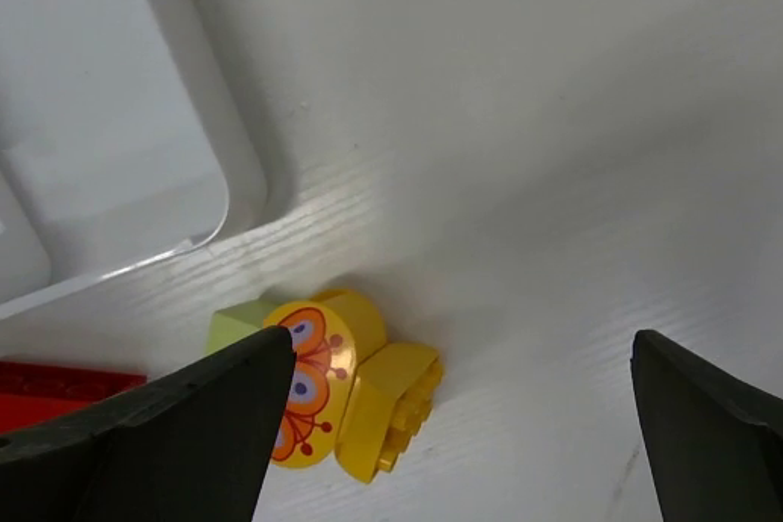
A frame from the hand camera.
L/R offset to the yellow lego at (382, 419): left by 2.7 cm
